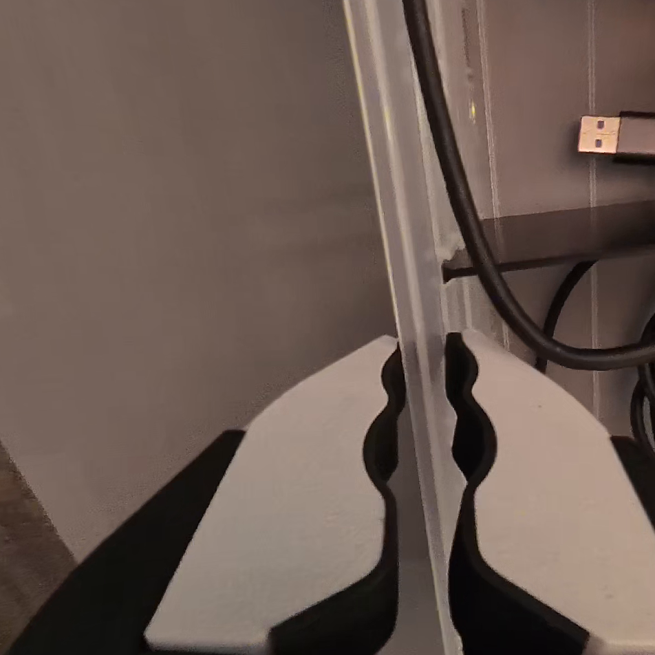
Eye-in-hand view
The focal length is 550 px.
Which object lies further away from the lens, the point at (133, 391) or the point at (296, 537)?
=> the point at (133, 391)
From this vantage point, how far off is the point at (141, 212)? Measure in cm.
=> about 24.4 cm
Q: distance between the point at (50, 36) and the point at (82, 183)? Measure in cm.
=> about 5.0 cm
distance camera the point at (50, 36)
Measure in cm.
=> about 23.2 cm
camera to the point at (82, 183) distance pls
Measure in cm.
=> about 24.8 cm
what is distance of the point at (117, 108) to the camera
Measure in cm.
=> about 23.3 cm
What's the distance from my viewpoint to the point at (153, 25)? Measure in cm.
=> about 21.9 cm
